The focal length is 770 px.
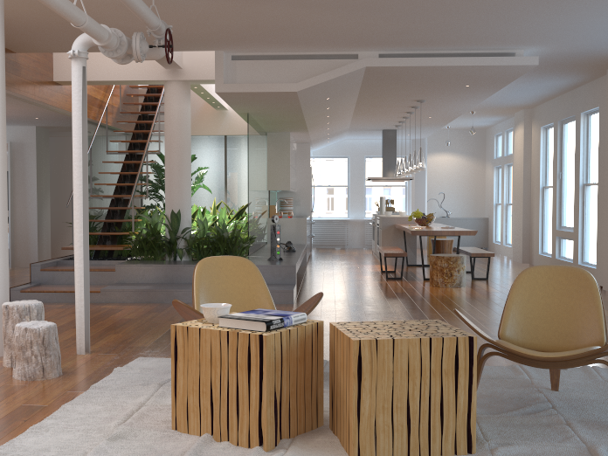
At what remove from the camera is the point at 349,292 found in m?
9.37

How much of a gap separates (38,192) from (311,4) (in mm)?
8032

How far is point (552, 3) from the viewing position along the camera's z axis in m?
6.36

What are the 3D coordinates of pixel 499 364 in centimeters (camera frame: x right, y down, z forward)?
(131, 92, 522)

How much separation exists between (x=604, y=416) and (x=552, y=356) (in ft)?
1.81

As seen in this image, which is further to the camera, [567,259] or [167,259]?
[567,259]

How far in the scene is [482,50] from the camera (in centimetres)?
832

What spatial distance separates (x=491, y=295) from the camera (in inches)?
356

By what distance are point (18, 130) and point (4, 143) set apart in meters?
7.84

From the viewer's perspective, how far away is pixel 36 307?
5.14m

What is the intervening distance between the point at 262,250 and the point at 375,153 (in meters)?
7.32

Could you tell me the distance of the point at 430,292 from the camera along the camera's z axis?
9376 millimetres

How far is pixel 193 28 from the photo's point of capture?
7.21 meters

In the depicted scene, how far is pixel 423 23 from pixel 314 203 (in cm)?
1140

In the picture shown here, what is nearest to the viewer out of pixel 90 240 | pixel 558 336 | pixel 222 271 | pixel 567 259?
pixel 558 336

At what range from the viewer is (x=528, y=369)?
4.99 m

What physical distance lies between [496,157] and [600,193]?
6.60 metres

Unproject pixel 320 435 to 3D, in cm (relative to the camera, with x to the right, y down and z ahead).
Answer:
(8, 97, 359)

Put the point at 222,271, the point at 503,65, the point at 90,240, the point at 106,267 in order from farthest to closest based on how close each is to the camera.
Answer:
the point at 90,240, the point at 106,267, the point at 503,65, the point at 222,271

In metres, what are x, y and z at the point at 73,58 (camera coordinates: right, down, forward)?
(-1.62, -1.20, 5.44)

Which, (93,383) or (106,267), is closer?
(93,383)

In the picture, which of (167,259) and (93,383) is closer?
(93,383)

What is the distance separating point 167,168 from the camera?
9.54m
